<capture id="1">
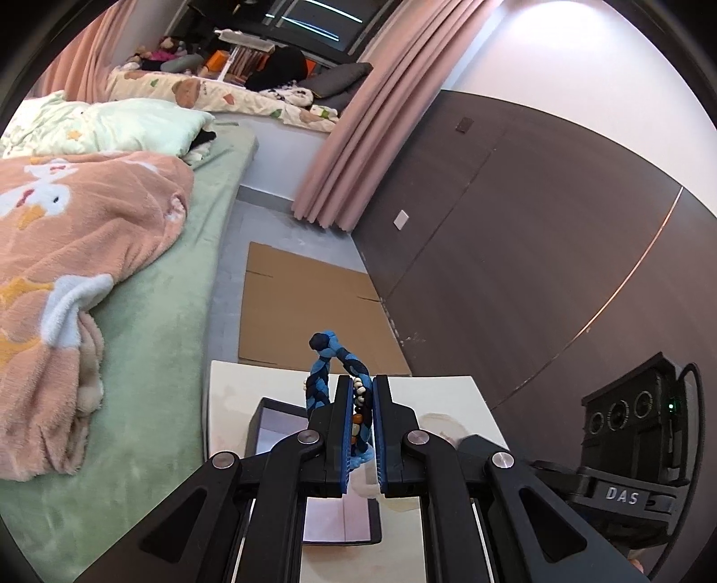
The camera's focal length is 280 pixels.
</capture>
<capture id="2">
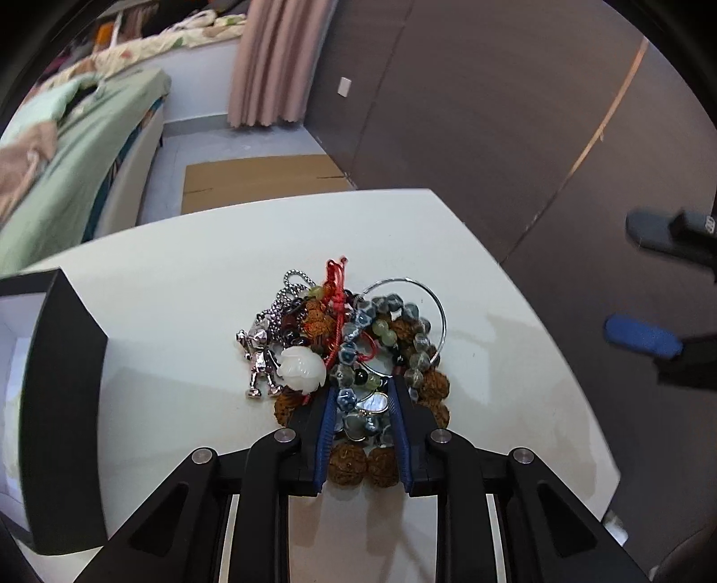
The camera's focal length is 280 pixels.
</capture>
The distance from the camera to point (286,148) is 4 ft.
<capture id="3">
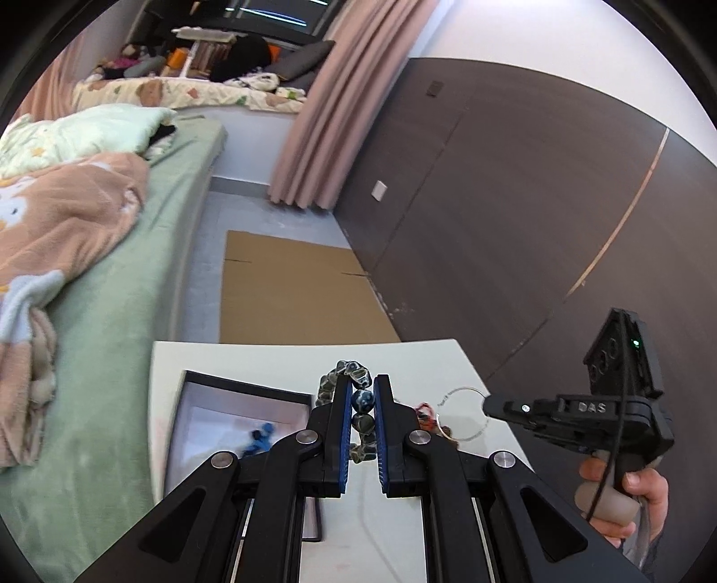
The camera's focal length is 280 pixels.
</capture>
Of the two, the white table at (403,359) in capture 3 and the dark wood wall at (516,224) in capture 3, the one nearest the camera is the white table.
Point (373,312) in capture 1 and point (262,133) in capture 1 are 4 ft apart.
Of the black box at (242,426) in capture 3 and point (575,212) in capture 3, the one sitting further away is point (575,212) in capture 3.
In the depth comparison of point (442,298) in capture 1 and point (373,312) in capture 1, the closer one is point (442,298) in capture 1.
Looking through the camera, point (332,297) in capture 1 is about 4 ft away.
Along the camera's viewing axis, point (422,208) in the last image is 3 ft out.
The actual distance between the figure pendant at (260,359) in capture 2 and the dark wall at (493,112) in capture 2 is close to 2 ft.
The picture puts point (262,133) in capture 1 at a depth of 4 ft.
